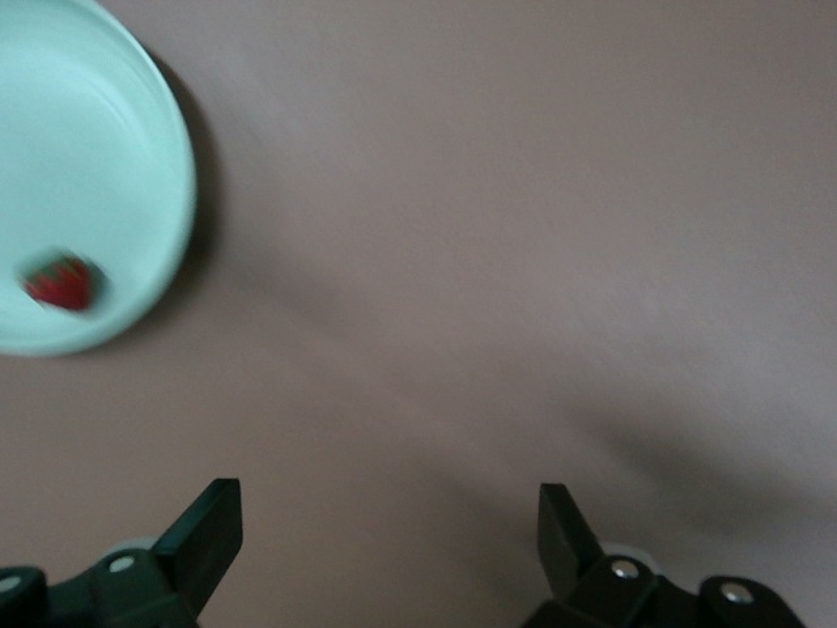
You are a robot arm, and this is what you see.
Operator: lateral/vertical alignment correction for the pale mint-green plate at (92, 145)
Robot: left: 17.9 cm, up: 15.0 cm
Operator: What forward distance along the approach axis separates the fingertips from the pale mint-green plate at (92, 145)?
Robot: 13.7 cm
